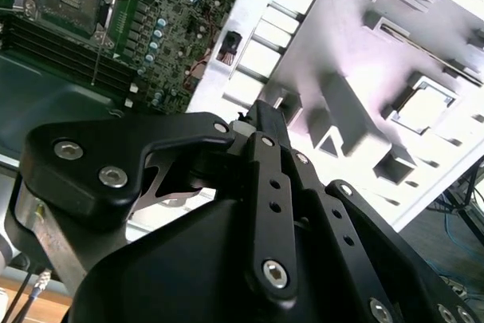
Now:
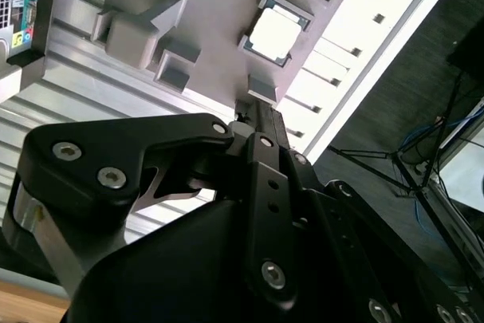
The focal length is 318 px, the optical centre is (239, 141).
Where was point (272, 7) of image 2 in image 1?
[424, 88]
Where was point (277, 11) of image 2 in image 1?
[428, 91]
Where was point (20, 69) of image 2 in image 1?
hidden
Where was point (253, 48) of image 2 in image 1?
[399, 120]
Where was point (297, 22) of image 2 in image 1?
[444, 100]
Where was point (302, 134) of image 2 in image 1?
[418, 185]
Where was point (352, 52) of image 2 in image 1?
[476, 118]
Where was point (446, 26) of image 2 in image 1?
out of view
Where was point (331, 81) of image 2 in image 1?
[453, 142]
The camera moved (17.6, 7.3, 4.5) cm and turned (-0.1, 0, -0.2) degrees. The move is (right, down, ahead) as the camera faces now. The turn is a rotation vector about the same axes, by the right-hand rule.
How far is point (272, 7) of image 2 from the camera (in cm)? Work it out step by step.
In image 1: (424, 88)
Lens distortion: small
With the camera's turn undone = (424, 88) rotated by (0.1, 0, 0.2) degrees = (424, 88)
Disparity in x = 424 - 272 = 152 px
Pixels from centre = 424 - 239 = 185 px
Depth = (focal length · move right - pixels from centre · move ahead) / disparity = (318 · 17.6 - 185 · 4.5) / 152 = (5596.8 - 832.5) / 152 = 4764.3 / 152 = 31.3 cm
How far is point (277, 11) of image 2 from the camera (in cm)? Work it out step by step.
In image 1: (428, 91)
Lens distortion: small
With the camera's turn undone = (428, 91) rotated by (0.1, 0, 0.2) degrees = (428, 91)
Disparity in x = 428 - 277 = 151 px
Pixels from centre = 428 - 239 = 189 px
Depth = (focal length · move right - pixels from centre · move ahead) / disparity = (318 · 17.6 - 189 · 4.5) / 151 = (5596.8 - 850.5) / 151 = 4746.3 / 151 = 31.4 cm
